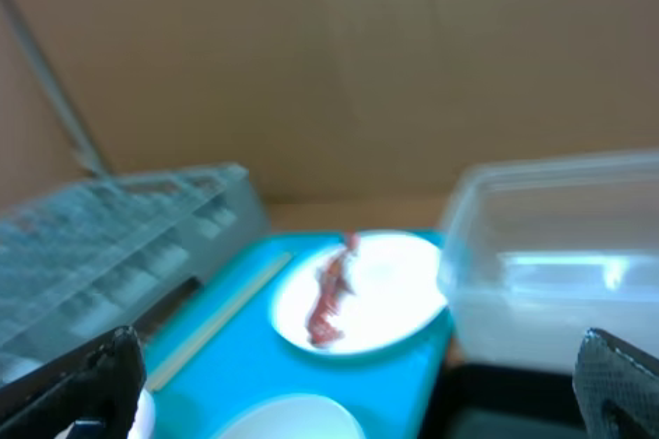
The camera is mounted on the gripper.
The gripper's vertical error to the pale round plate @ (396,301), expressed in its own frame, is 22.0 centimetres down.
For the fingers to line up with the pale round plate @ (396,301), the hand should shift 3.7 centimetres to the right.
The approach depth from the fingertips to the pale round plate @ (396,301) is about 29.0 centimetres.
